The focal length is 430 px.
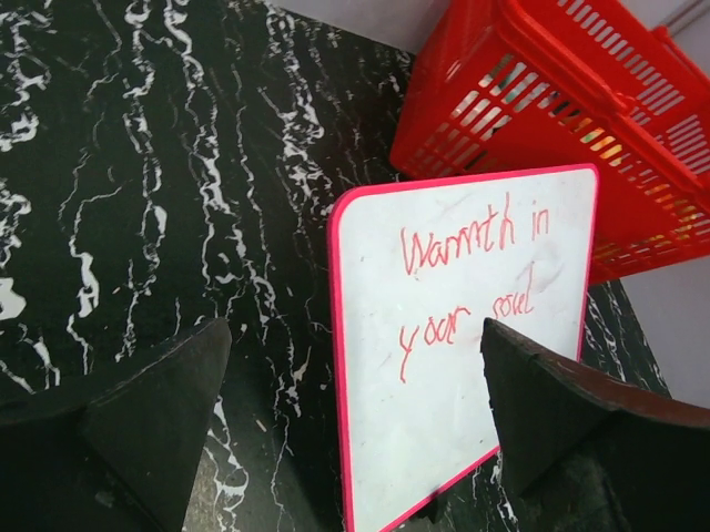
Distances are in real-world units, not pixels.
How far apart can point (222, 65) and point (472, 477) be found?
526mm

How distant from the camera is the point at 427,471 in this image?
0.371 meters

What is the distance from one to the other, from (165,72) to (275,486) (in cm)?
41.6

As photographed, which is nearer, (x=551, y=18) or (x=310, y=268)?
(x=310, y=268)

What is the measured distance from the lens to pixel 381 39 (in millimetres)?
670

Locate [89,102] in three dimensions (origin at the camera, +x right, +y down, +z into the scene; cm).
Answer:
(-24.4, -15.3, 39.1)

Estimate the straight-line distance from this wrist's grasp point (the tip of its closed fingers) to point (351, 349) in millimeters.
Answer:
142

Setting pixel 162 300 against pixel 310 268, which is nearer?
pixel 162 300

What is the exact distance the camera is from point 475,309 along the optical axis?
1.206 ft

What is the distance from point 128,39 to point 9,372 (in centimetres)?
34.3

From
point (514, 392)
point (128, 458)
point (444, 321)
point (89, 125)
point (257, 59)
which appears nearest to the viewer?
point (128, 458)

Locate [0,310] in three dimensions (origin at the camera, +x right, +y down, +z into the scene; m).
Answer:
(-0.248, 0.029, 0.298)

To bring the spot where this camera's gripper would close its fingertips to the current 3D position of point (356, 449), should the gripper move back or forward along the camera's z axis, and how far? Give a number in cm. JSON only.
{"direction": "forward", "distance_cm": 16.2}

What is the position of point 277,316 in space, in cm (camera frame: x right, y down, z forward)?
(-7.3, 4.3, 40.4)

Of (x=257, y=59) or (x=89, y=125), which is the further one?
(x=257, y=59)

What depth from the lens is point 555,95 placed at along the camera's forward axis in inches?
16.58

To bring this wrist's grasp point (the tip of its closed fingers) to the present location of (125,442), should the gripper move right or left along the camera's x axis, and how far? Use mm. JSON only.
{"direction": "left", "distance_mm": 43}

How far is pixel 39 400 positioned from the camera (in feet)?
0.257

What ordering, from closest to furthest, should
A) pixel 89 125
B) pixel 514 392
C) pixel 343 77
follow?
1. pixel 514 392
2. pixel 89 125
3. pixel 343 77

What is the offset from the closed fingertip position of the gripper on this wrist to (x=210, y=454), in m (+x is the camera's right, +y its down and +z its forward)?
(-0.110, 0.123, 0.181)

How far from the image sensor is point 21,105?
0.360 metres

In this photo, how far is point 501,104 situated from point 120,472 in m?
0.453

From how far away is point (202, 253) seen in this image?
1.281 feet

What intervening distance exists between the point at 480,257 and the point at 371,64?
1.364 ft

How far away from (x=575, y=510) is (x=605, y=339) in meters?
0.682

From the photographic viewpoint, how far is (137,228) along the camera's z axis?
36.9cm

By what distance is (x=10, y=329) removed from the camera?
0.297m
